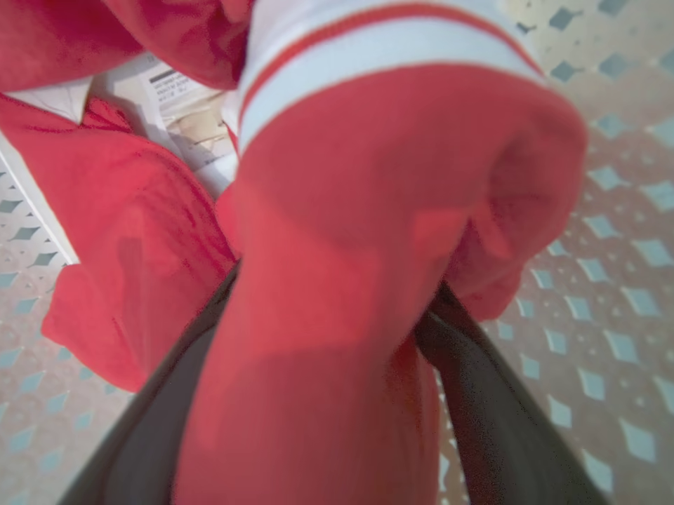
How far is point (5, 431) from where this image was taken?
10.3 centimetres

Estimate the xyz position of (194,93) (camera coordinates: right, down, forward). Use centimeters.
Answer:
(-5.4, -6.1, 12.6)

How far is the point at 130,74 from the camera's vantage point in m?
0.117

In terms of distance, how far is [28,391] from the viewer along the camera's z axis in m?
0.110

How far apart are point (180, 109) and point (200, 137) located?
1.3cm

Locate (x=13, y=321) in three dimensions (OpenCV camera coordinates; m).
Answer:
(-0.111, 0.024, 0.111)

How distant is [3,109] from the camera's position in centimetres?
10.9

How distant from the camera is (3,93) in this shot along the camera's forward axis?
0.104 m

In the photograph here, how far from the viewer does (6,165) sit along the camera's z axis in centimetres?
11.5

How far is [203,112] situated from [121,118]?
30mm

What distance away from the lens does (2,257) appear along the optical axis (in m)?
0.111

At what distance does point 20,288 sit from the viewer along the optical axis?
11.5cm

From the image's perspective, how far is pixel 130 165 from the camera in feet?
0.393

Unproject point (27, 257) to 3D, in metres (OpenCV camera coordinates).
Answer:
(-0.114, 0.002, 0.119)
